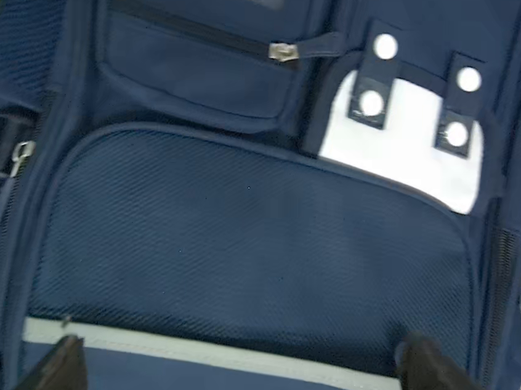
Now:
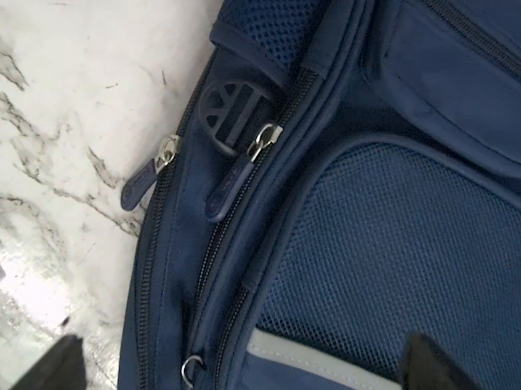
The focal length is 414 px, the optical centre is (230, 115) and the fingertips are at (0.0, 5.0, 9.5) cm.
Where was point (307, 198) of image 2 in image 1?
[57, 193]
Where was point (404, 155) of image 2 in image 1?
[146, 136]
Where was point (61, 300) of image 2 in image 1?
out of view
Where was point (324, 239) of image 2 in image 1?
[86, 224]
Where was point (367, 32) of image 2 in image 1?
[90, 48]
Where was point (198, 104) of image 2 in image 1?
out of view
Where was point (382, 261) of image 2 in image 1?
[150, 232]
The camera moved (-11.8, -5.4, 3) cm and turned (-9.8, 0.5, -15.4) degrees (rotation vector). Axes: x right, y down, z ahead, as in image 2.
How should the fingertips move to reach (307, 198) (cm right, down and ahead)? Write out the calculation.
Same point in image 1: (57, 193)
Lens distortion: small
With the camera's turn undone = (57, 193) rotated by (9.8, -0.5, 15.4) degrees = (49, 74)
Parallax in x = 49 - 307 = -258 px
Pixels from centre = 49 - 230 = -181 px
Depth = (focal length · move right - pixels from centre · move ahead) / parallax = (414 · (-11.8) - (-181) · 3) / (-258) = (-4885.2 - (-543)) / (-258) = -4342.2 / (-258) = 16.8 cm
Right of the camera ≈ 3.1 cm
Down from the camera ≈ 3.2 cm
Offset = (right, down, depth) - fingertips = (3.1, 3.2, 16.8) - (0.0, 5.0, 9.5) = (3.1, -1.8, 7.3) cm
If I closed now, would that point be between the fingertips? no
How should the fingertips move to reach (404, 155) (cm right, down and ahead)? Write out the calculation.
Same point in image 1: (146, 136)
Lens distortion: small
With the camera's turn undone = (146, 136) rotated by (9.8, -0.5, 15.4) degrees = (148, 42)
Parallax in x = 148 - 404 = -256 px
Pixels from centre = 148 - 230 = -82 px
Depth = (focal length · move right - pixels from centre · move ahead) / parallax = (414 · (-11.8) - (-82) · 3) / (-256) = (-4885.2 - (-246)) / (-256) = -4639.2 / (-256) = 18.1 cm
Right of the camera = (x - centre x) · depth / focal length = (404 - 230) · 18.1 / 414 = 7.6 cm
Down from the camera = (y - centre y) · depth / focal length = (155 - 115) · 18.1 / 414 = 1.7 cm
Offset = (right, down, depth) - fingertips = (7.6, 1.7, 18.1) - (0.0, 5.0, 9.5) = (7.6, -3.3, 8.6) cm
If I closed now, would that point be between the fingertips? no
